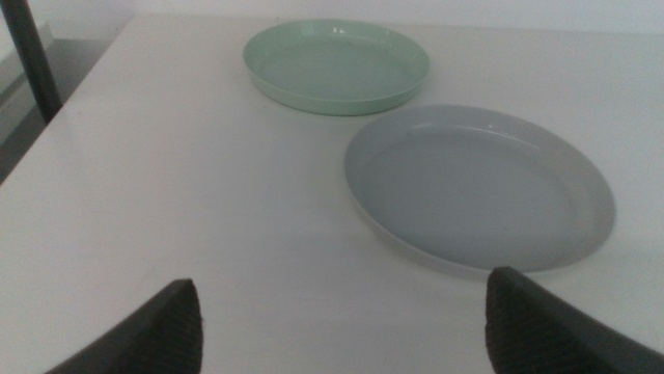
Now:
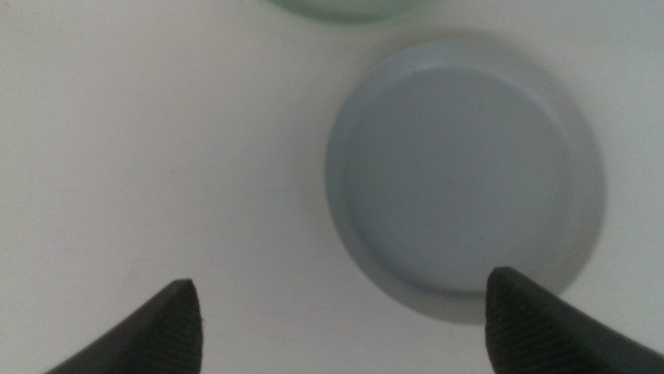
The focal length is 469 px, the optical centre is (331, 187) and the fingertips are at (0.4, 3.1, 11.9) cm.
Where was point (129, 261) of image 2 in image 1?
[152, 258]
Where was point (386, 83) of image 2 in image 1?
[385, 136]
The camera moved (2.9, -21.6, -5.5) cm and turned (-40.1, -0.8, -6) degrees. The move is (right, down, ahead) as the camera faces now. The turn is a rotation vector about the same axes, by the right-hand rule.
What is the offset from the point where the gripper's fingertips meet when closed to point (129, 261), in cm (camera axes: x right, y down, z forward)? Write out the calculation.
Same point in image 1: (152, 258)
Lens distortion: small
Corrected for the turn = (152, 258) rotated by (40.1, 0.8, 6) degrees = (141, -124)
Shift in y = -124 - 261 = -385 px
Pixels from centre = -124 - 187 = -311 px
Depth = (focal length * move down - pixels from centre * move ahead) / shift = (469 * (-21.6) - (-311) * (-5.5)) / (-385) = (-10130.4 - 1710.5) / (-385) = -11840.9 / (-385) = 30.8 cm
Right of the camera = (x - centre x) * depth / focal length = (129 - 331) * 30.8 / 469 = -13.3 cm
Down from the camera = (y - centre y) * depth / focal length = (261 - 187) * 30.8 / 469 = 4.9 cm
From the fingertips = (right, down, depth) - fingertips = (-13.3, 4.9, 30.8) - (0.4, 3.1, 11.9) = (-13.7, 1.8, 18.9) cm
Is that point where the fingertips would close? no
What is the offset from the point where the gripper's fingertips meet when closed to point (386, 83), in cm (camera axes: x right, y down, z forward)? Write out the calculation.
Same point in image 1: (385, 136)
Lens distortion: small
Corrected for the turn = (385, 136) rotated by (40.1, 0.8, 6) degrees = (447, -292)
Shift in y = -292 - 83 = -375 px
Pixels from centre = -292 - 187 = -479 px
Depth = (focal length * move down - pixels from centre * move ahead) / shift = (469 * (-21.6) - (-479) * (-5.5)) / (-375) = (-10130.4 - 2634.5) / (-375) = -12764.9 / (-375) = 34.0 cm
Right of the camera = (x - centre x) * depth / focal length = (386 - 331) * 34.0 / 469 = 4.0 cm
Down from the camera = (y - centre y) * depth / focal length = (83 - 187) * 34.0 / 469 = -7.5 cm
From the fingertips = (right, down, depth) - fingertips = (4.0, -7.5, 34.0) - (0.4, 3.1, 11.9) = (3.6, -10.6, 22.1) cm
Is that point where the fingertips would close? no
